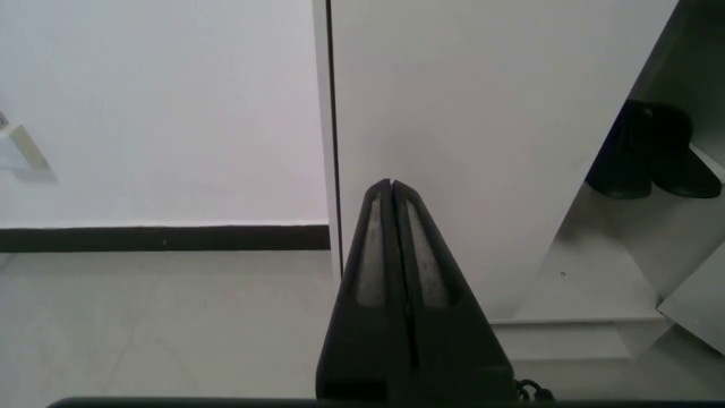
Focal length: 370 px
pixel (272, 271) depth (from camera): 0.724 meters
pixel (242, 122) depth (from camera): 0.576 meters
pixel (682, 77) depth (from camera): 0.491 meters
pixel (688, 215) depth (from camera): 0.481 meters
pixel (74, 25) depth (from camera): 0.481 meters
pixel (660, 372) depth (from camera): 0.590 meters
